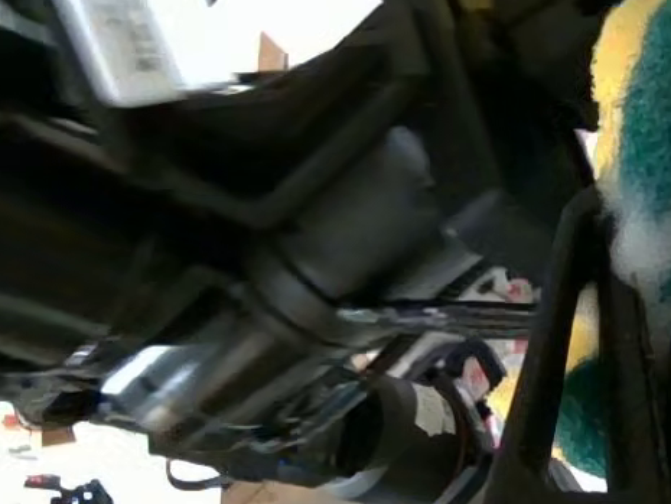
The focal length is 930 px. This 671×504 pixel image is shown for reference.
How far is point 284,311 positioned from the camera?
269mm

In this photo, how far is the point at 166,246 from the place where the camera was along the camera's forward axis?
0.875ft

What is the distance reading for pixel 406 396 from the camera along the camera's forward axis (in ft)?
1.996

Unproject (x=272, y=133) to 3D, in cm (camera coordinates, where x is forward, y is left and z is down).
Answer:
(24.8, 1.5, -3.0)

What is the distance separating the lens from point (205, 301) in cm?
27.8

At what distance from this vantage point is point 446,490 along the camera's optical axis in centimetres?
61.6

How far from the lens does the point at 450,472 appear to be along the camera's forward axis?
613mm

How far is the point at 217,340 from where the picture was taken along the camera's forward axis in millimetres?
279

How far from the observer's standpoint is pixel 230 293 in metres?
0.273

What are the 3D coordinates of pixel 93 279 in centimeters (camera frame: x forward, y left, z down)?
(26.3, 6.1, 0.7)

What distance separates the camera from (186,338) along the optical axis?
0.927 feet
